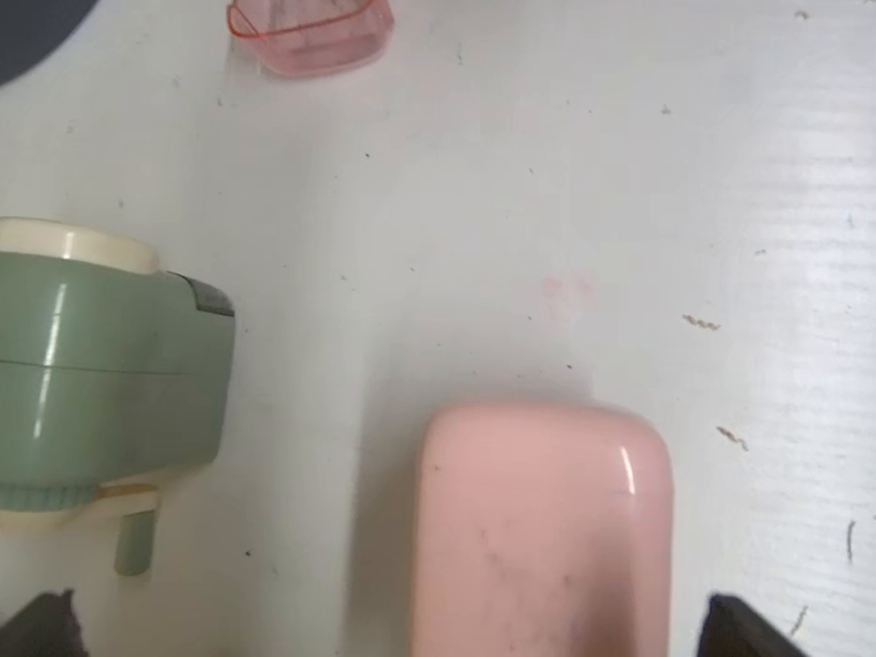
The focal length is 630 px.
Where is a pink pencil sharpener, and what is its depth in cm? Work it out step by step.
Position in the image: (543, 495)
Edge pixels: (411, 603), (668, 612)
Apparent size = sqrt((668 - 411)^2 + (612 - 603)^2) = 257 px
Actual size ≈ 5.1 cm
Depth = focal length * actual size / apparent size = 630 * 5.1 / 257 = 12.5 cm
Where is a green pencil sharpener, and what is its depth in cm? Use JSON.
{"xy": [88, 343], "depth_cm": 16.2}
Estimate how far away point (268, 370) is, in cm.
22.9
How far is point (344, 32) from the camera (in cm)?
21.6
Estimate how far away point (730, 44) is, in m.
0.204
